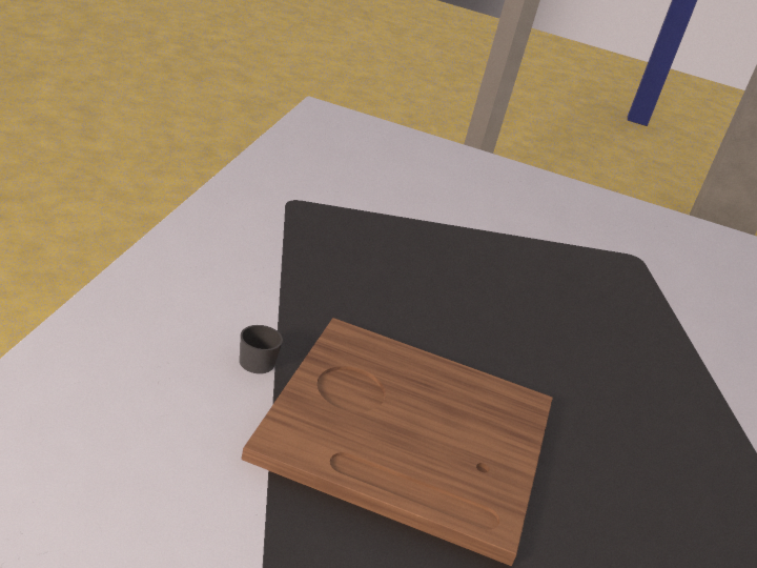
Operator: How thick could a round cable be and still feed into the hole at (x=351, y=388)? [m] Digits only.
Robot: 0.05
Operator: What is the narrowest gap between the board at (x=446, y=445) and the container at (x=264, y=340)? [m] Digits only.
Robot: 0.02
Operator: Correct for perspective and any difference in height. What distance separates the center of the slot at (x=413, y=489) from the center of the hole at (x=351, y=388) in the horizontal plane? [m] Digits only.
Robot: 0.11
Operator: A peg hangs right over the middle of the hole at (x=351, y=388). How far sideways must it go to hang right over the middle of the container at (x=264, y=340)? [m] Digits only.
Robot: 0.08
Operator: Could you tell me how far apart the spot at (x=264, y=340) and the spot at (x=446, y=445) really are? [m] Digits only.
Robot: 0.16
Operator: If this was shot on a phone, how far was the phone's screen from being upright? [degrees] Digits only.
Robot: 31
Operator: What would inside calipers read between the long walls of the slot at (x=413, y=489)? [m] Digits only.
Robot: 0.02
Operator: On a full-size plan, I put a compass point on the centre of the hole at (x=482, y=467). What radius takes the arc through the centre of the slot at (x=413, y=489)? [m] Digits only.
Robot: 0.06
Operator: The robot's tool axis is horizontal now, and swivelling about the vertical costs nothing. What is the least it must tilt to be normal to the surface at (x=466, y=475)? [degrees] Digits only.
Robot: 90
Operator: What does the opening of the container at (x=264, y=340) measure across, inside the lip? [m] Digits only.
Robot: 0.03
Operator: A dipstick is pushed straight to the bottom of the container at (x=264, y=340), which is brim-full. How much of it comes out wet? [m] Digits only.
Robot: 0.02
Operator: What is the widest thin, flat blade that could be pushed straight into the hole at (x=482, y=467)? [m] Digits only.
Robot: 0.01
